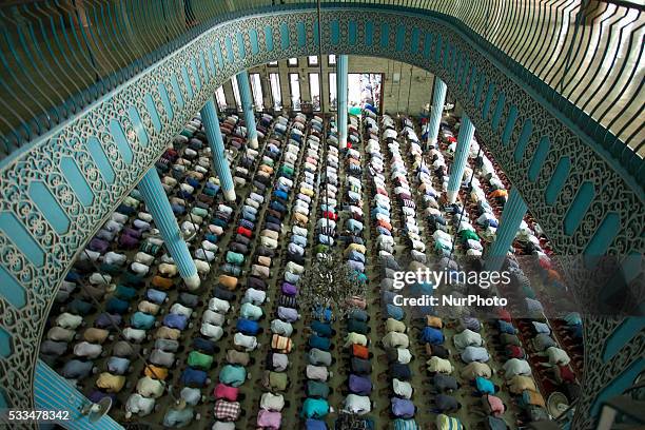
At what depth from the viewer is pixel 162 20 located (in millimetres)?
6574

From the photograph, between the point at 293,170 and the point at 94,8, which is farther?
the point at 293,170

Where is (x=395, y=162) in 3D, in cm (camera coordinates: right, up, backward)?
(239, 170, -1262)

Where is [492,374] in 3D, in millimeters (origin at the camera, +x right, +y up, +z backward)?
(3324, -3118, -7539)

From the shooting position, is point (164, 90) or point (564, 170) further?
point (164, 90)

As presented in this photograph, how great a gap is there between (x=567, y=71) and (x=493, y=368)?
575 centimetres

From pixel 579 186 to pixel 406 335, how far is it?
195 inches

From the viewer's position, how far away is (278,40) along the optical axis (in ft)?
33.7

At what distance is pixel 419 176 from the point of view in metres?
12.2

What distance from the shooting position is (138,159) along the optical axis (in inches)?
218

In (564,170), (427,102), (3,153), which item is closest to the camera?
(3,153)

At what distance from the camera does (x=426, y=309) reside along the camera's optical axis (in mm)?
8609

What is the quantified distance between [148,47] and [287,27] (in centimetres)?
515

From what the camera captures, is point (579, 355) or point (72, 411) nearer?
point (72, 411)

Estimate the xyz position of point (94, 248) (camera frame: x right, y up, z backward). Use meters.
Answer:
(-5.66, -0.82, -9.57)

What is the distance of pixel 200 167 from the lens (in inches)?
485

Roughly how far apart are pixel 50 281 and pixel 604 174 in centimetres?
559

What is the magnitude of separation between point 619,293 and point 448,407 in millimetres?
4426

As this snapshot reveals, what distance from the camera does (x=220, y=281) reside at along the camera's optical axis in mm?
8891

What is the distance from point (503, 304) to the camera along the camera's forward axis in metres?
8.64

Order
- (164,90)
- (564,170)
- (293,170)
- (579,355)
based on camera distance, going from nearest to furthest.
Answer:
(564,170) < (164,90) < (579,355) < (293,170)

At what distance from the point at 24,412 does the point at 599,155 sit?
5636 millimetres

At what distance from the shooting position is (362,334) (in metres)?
8.05
